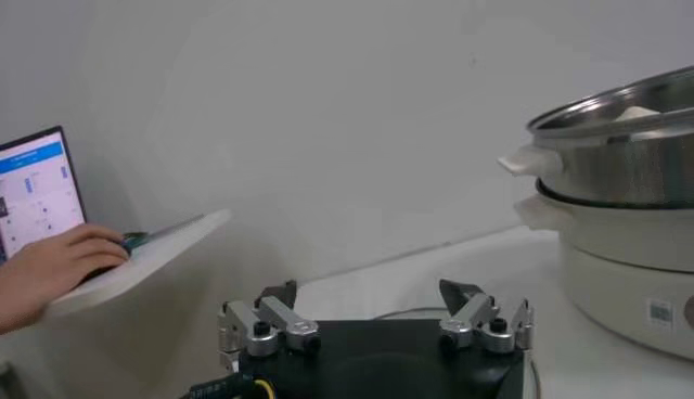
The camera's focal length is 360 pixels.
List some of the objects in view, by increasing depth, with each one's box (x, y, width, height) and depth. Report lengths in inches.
- white electric steamer pot: [499, 67, 195, 292], 11.4 in
- laptop: [0, 126, 86, 137], 27.6 in

